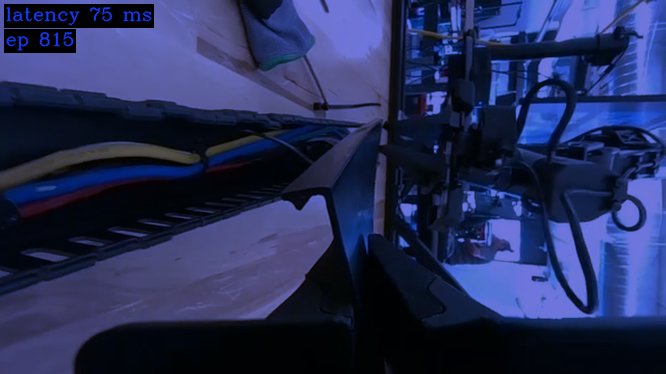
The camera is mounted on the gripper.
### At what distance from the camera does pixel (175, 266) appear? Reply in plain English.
The depth is 18.7 cm.

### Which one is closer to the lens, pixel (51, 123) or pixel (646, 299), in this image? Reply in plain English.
Closer: pixel (51, 123)

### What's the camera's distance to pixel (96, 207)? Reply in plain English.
Depth: 14.1 cm.

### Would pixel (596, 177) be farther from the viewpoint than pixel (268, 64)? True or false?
true

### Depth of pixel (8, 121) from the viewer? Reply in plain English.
It's 11.2 cm away.

